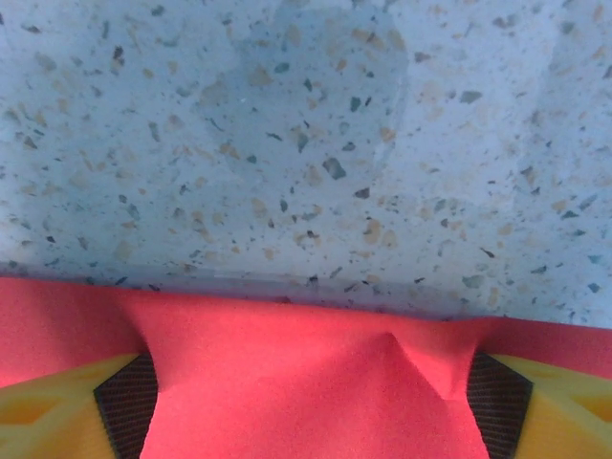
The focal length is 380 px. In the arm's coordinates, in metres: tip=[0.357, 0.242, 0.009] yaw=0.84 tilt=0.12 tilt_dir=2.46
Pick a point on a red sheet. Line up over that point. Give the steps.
Red sheet: at (264, 380)
Going straight down, the gripper lands at: (312, 372)
Offset right in the picture ≈ -0.011 m
Offset up in the picture ≈ -0.001 m
Picture right, in the arm's axes = (cos(yaw), sin(yaw)) = (cos(0.84), sin(0.84)) = (0.667, 0.745)
Picture up, in the arm's axes = (-sin(yaw), cos(yaw)) = (-0.745, 0.667)
Move = offset right × picture right + offset up × picture up = -0.011 × (0.667, 0.745) + (-0.001) × (-0.745, 0.667) = (-0.007, -0.009) m
Target = tip + move = (0.357, 0.242) + (-0.007, -0.009) = (0.350, 0.233) m
Distance to move = √((-0.007)² + (-0.009)²) = 0.011 m
Lined up before the move (within 0.02 m)? 0.011 < 0.02, so yes
